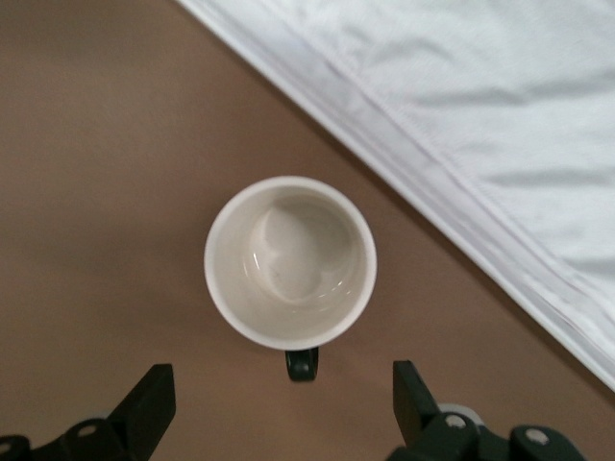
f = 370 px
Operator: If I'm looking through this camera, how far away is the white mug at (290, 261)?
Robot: approximately 27.5 cm
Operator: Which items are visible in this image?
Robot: A mug with a dark handle, a white cloth and two black gripper fingers are visible on or above a brown surface.
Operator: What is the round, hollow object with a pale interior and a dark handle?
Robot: A mug.
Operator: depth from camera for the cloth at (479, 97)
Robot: approximately 27.1 cm
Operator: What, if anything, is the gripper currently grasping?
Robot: Nothing.
